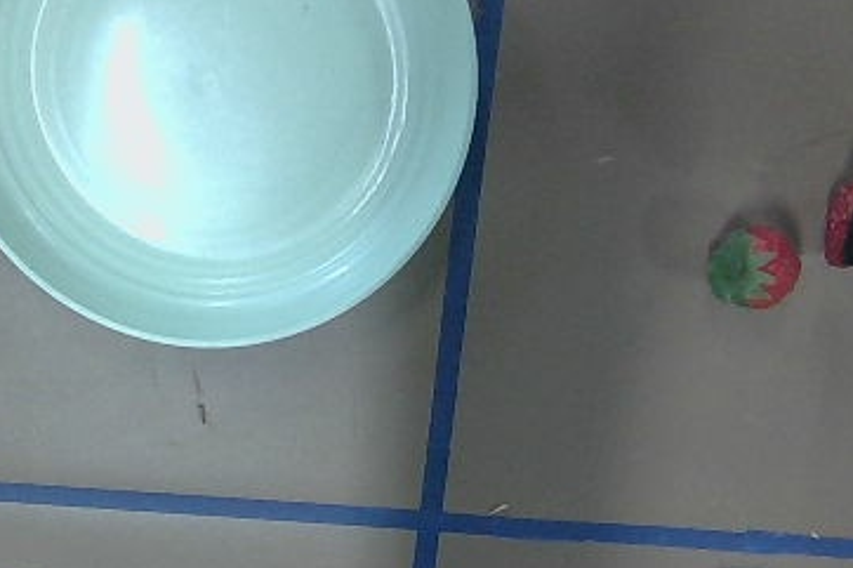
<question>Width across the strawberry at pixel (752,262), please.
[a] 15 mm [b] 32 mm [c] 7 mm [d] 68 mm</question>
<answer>b</answer>
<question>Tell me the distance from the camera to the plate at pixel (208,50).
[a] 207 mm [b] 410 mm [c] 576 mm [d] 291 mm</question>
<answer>b</answer>
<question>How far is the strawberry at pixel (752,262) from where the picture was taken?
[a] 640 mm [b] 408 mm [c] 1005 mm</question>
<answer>b</answer>
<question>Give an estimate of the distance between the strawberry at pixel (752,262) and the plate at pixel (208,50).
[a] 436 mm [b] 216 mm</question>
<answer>b</answer>
